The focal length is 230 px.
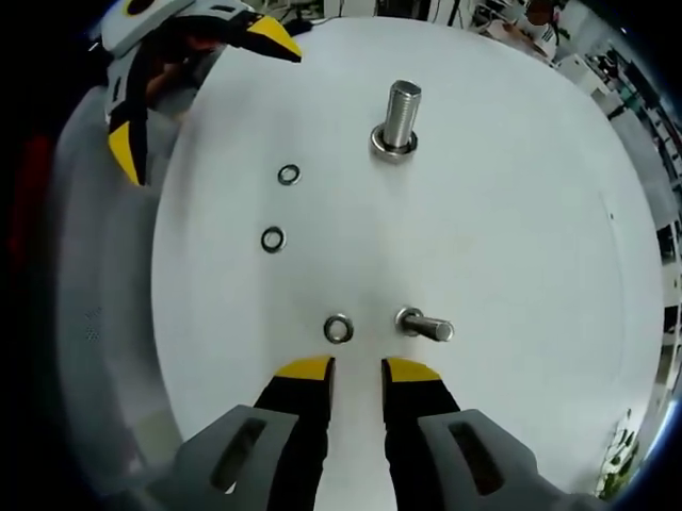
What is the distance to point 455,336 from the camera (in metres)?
0.137

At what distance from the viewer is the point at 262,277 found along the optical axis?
0.150m

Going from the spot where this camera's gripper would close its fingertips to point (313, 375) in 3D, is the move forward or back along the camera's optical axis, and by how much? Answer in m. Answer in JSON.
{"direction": "back", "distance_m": 0.043}

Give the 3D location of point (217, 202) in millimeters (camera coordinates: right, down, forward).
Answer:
(-110, -48, 163)

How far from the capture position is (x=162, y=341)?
14.1 cm

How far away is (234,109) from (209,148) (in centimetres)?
5.9

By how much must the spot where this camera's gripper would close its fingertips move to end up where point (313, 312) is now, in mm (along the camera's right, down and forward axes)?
(-27, -28, 19)

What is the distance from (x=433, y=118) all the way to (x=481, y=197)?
0.091 m

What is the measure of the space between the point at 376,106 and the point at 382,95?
2.3 centimetres

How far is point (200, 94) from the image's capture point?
8.04 inches

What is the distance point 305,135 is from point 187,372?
22.7 centimetres

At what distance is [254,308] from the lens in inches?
5.73

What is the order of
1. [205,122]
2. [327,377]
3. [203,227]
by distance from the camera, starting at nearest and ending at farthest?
[327,377] → [203,227] → [205,122]

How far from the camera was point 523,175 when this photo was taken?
0.163 meters

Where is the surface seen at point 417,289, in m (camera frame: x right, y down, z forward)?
(0.046, 0.019, 0.145)

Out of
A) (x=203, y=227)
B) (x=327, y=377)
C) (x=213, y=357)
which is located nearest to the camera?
(x=327, y=377)

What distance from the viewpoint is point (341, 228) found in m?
0.155

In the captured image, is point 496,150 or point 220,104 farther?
point 220,104

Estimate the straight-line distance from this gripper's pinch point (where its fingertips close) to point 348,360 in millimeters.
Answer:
13

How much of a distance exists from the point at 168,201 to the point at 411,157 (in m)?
0.232

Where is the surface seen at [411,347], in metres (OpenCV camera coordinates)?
(0.042, 0.058, 0.137)

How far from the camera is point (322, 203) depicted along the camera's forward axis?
0.159 m

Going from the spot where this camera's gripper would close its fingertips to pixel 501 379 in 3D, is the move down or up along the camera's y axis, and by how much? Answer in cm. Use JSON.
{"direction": "down", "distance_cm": 3.1}

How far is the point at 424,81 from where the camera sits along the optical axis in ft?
0.622

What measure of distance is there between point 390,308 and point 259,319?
3.51 inches

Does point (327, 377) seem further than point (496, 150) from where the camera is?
No
